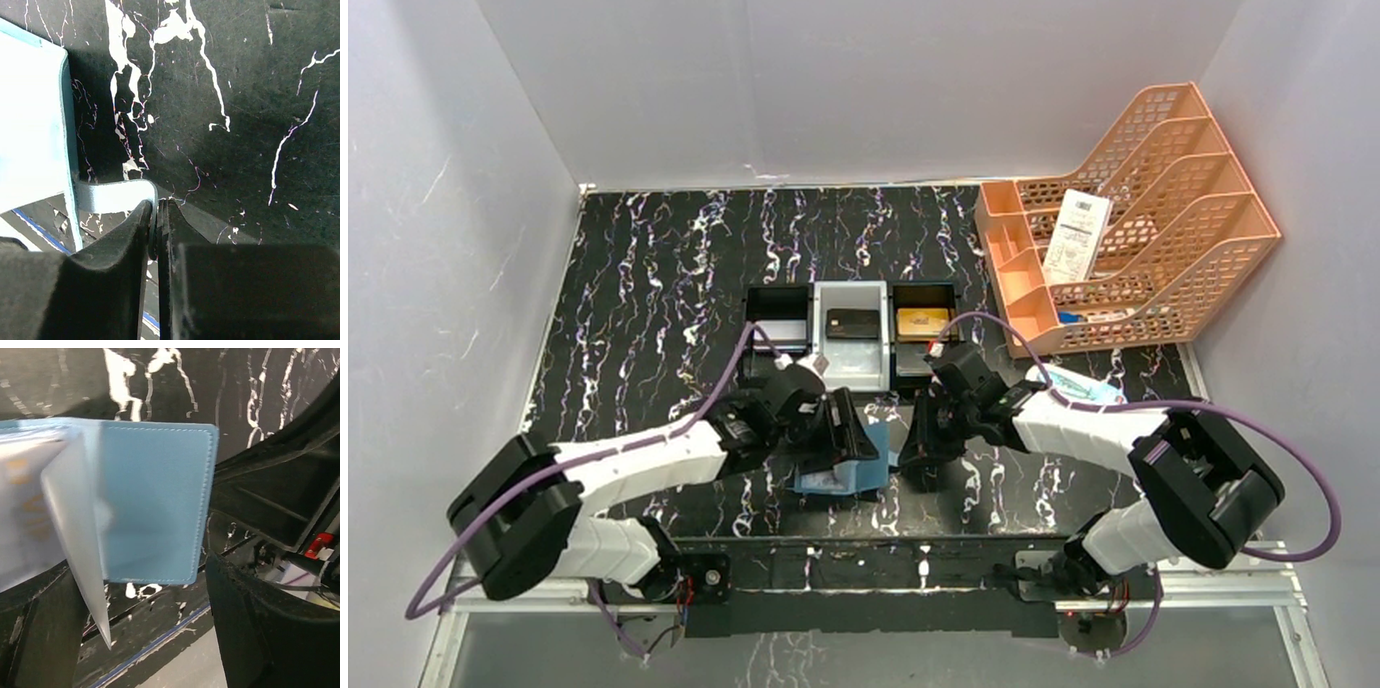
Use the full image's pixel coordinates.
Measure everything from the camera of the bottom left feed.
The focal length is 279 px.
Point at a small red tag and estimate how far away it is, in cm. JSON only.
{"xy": [319, 546], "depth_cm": 16.4}
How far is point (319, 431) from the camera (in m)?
0.139
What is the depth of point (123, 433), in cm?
13.9
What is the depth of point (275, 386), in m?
0.247
